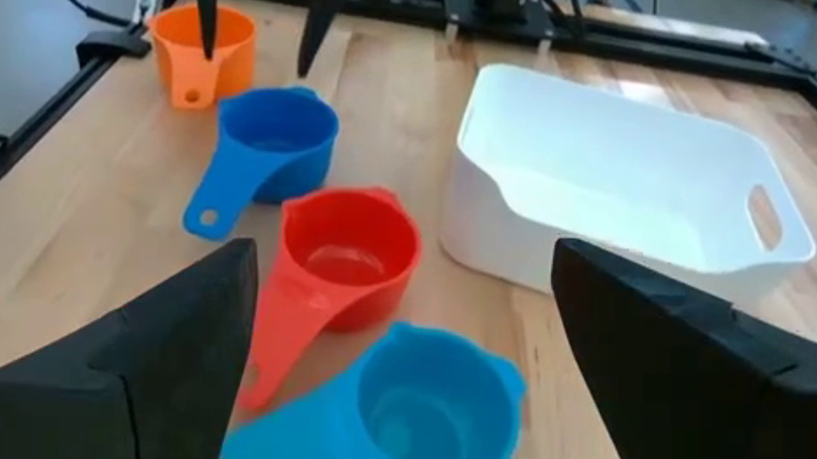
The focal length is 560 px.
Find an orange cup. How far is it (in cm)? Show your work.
Pixel: (200, 80)
Opposite edges: (159, 64), (254, 42)
Apparent size = sqrt((254 - 159)^2 + (64 - 42)^2) = 98 px
True size ≈ 7.6 cm
Depth = focal length * true size / apparent size = 560 * 7.6 / 98 = 43.4 cm
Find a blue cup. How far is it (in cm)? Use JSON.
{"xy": [278, 124], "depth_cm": 40.6}
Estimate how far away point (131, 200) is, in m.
0.364
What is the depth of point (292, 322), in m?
0.262
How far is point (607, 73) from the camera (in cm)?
62.5
